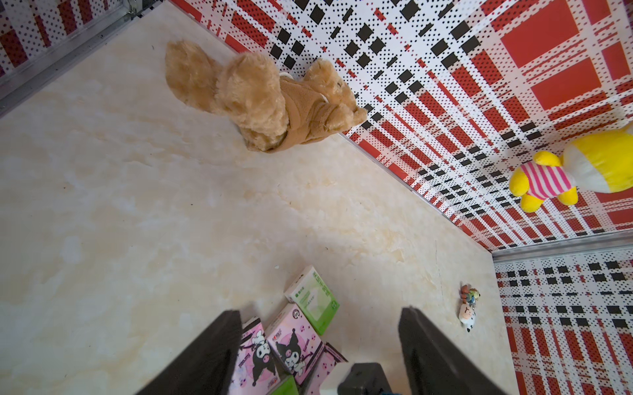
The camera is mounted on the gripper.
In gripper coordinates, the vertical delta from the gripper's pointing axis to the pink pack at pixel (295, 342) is 19.9 cm down.
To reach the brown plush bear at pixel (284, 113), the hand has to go left.
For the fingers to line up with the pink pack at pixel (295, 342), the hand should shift 3.0 cm to the left.
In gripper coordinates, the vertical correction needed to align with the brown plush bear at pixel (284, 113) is 4.7 cm up.
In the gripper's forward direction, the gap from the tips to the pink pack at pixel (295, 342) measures 11.2 cm.
